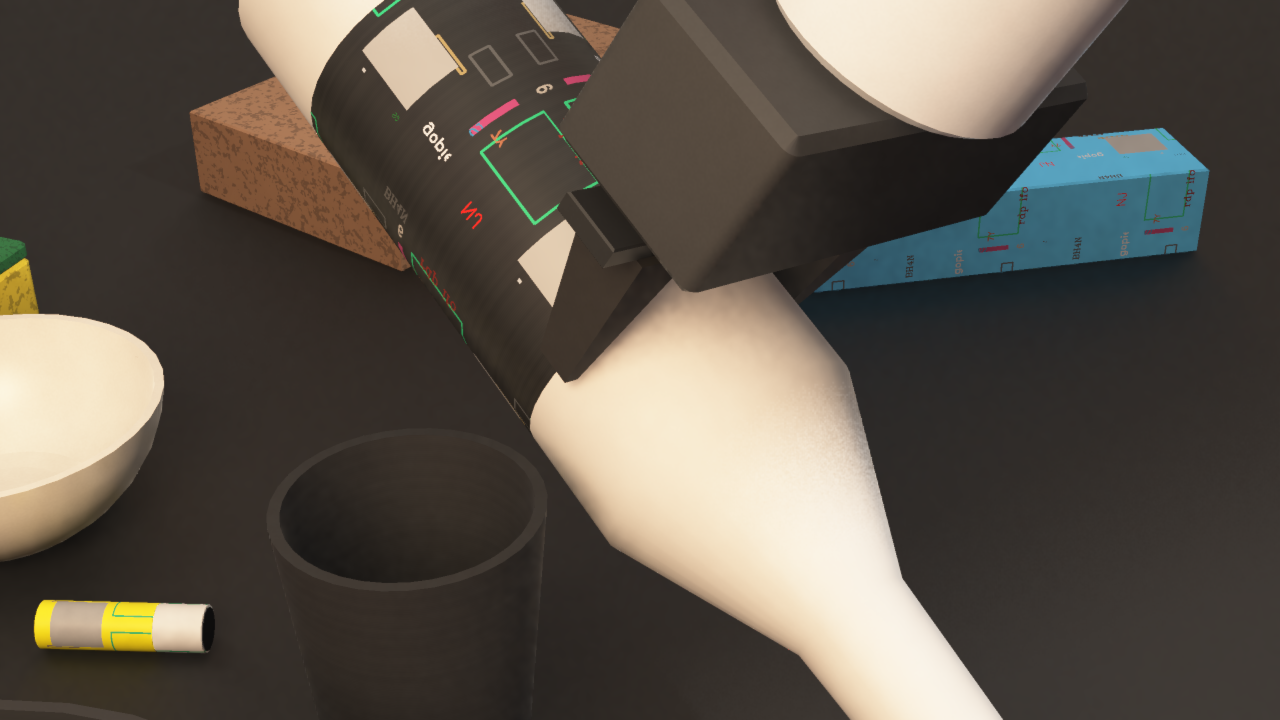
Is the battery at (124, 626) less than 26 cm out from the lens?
No.

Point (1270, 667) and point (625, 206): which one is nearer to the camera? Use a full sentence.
Between point (1270, 667) and point (625, 206), the one closer to the camera is point (625, 206).

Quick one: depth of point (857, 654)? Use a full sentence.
In camera coordinates, point (857, 654) has a depth of 44.4 cm.

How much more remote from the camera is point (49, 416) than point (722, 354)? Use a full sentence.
The camera's distance to point (49, 416) is greater than its distance to point (722, 354) by 18.9 cm.

